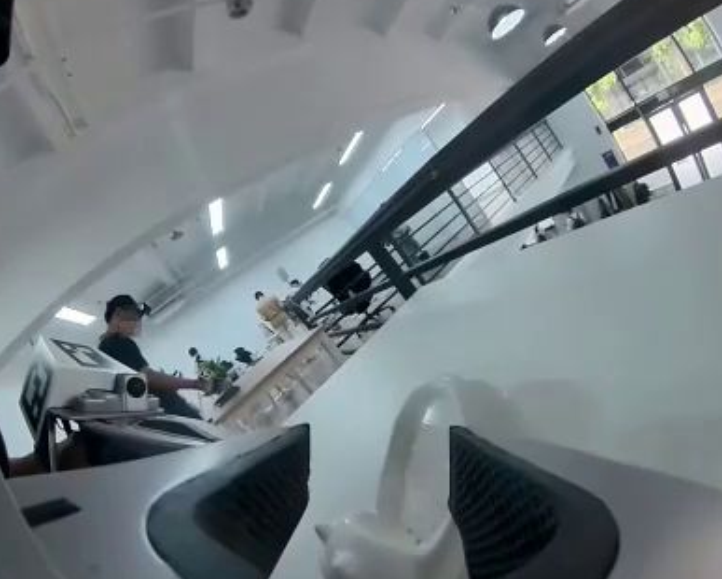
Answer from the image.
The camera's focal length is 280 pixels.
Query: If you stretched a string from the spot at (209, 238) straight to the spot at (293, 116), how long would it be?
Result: About 2.98 m
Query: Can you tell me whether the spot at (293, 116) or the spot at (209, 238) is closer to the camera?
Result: The spot at (293, 116)
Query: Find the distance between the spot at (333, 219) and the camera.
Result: About 5.75 m
